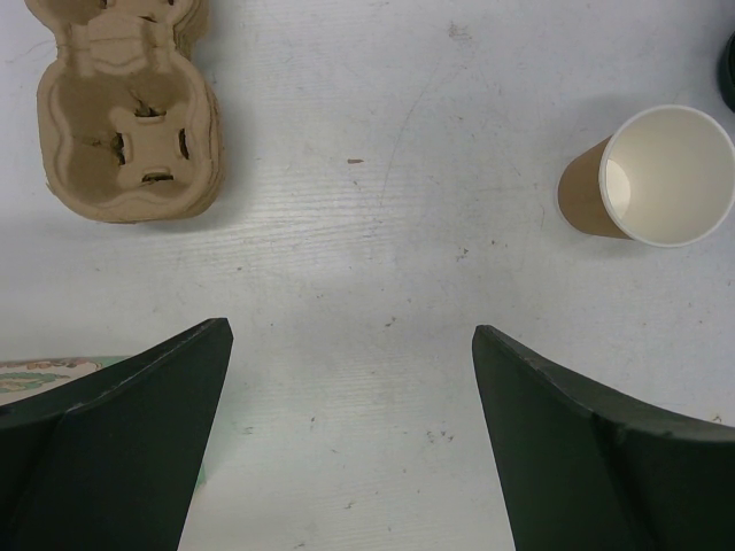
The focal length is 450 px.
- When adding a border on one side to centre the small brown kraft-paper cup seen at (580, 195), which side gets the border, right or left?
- Right.
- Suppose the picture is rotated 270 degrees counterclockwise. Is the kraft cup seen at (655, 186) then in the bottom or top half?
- Bottom.
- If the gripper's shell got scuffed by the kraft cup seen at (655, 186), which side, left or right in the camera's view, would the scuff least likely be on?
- Left.
